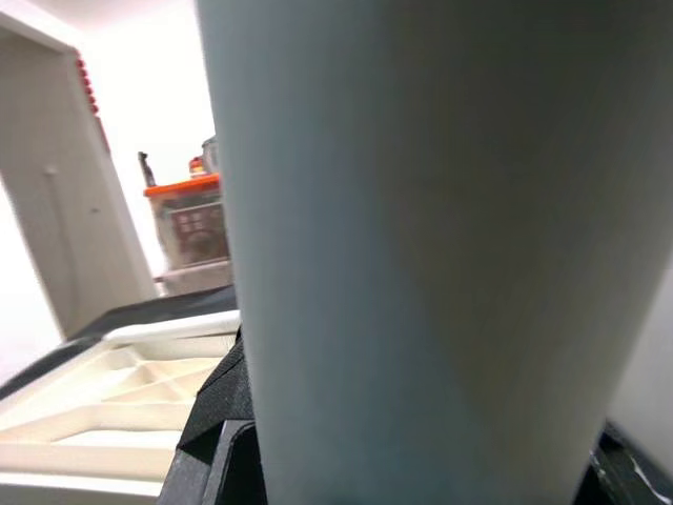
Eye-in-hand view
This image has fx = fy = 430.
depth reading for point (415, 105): 4.1 cm
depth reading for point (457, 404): 5.2 cm
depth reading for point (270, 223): 4.9 cm
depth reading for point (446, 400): 5.2 cm
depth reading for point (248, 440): 6.7 cm
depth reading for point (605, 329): 5.0 cm
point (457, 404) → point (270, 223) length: 3.1 cm
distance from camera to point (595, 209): 4.3 cm
